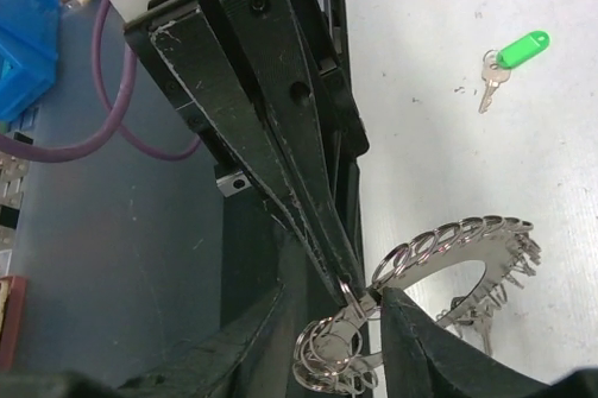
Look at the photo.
Operator: Would you need to add to the green key at (534, 43)'s x-coordinate to reach the centre's x? Return JSON.
Robot: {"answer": "no"}
Operator: Relative to the gripper in the camera image, which side does the small key at (495, 74) leave unoccupied, right or left? Return JSON.
Robot: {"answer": "left"}
